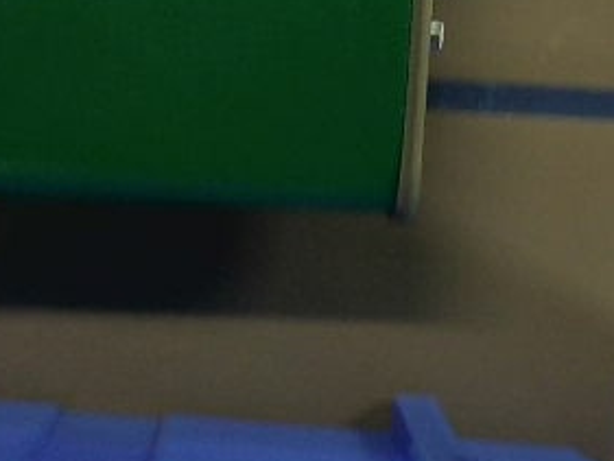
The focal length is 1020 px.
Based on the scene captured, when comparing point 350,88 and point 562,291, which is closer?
point 350,88

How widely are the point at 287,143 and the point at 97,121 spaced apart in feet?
0.150

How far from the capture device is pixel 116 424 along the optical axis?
1.051 feet

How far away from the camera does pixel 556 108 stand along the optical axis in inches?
12.68

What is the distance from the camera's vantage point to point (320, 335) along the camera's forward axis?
329 mm

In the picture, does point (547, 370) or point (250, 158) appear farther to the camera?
point (547, 370)

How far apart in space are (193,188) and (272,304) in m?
0.084

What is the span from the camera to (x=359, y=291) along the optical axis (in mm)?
327

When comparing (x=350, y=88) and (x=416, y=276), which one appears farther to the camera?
(x=416, y=276)

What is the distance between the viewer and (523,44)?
1.046 ft

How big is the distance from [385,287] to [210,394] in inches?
2.59

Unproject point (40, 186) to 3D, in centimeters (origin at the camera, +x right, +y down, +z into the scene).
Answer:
(-6.4, -1.1, 25.0)

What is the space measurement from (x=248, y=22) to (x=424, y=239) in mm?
110

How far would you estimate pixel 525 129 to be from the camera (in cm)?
32.3

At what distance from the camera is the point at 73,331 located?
32.4 centimetres

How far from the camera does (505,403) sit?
336 millimetres

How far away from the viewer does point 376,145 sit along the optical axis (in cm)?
25.0

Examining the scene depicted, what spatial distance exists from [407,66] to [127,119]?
6.9 cm

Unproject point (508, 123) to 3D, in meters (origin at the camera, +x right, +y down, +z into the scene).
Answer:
(0.064, -0.034, 0.322)

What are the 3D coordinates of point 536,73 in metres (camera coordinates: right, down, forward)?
(0.073, -0.050, 0.320)
